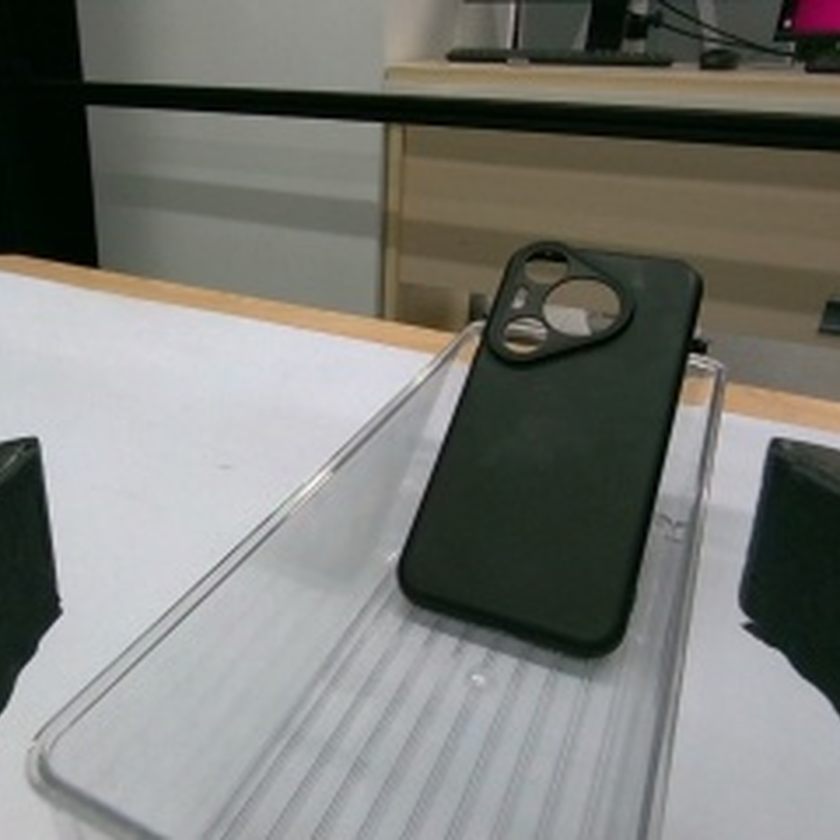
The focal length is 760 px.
Operator: Does this frame include the case?
Robot: Yes.
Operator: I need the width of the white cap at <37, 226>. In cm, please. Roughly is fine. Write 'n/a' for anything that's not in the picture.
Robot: n/a
